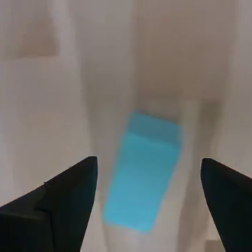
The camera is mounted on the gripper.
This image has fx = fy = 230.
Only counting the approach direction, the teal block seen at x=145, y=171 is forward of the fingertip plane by 0.5 inches.
